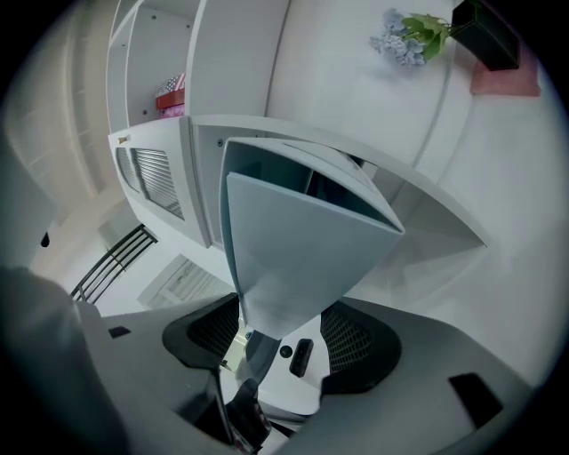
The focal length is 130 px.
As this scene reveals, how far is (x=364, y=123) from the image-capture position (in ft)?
0.818

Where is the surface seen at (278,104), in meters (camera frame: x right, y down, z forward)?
(-0.013, -0.330, 0.286)

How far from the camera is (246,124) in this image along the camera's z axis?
0.448ft

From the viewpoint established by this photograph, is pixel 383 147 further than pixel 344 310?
Yes

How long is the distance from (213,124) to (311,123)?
10.08 inches

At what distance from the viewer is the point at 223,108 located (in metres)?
0.204

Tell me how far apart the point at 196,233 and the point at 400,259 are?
51.3 cm

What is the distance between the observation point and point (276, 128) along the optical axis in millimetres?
135

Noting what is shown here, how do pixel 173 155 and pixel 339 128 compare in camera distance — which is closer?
pixel 173 155

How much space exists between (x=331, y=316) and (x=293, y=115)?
1.355 ft

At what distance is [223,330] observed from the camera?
6.9cm

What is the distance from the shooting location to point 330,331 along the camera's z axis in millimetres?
71

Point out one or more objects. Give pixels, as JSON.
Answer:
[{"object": "box", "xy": [292, 249]}]

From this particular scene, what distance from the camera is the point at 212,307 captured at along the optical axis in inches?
2.48

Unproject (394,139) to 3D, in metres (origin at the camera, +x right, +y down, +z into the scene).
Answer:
(0.272, -0.218, 0.240)

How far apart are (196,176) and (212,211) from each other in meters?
0.098

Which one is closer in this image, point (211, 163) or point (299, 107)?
point (211, 163)

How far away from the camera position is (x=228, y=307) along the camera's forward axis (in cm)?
7.6
